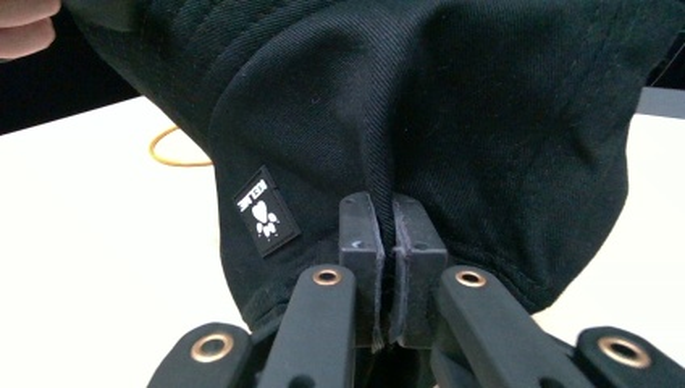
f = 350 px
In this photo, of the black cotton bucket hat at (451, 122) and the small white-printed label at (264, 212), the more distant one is the small white-printed label.
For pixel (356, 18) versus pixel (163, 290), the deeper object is pixel (163, 290).
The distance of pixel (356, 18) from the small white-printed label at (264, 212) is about 0.065 m.
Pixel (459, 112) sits 0.092 m from the camera.
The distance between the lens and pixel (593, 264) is 0.222 m.
